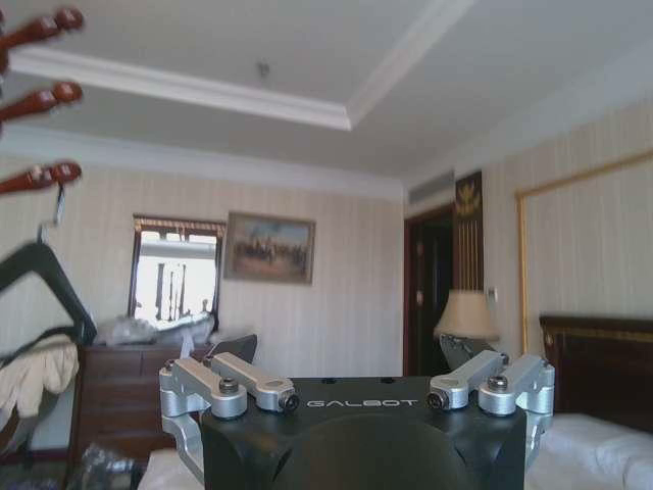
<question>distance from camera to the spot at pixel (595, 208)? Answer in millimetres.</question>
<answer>Approximately 2191 mm</answer>
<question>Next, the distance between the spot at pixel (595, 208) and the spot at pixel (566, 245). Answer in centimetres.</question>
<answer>Approximately 26.2 cm</answer>
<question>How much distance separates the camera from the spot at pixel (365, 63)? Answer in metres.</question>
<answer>Approximately 2.402 m</answer>
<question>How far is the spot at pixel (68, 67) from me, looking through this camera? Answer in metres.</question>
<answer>Approximately 2.393 m</answer>
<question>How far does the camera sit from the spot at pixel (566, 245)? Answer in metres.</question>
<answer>Approximately 2.346 m</answer>
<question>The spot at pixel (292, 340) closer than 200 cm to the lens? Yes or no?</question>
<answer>No</answer>
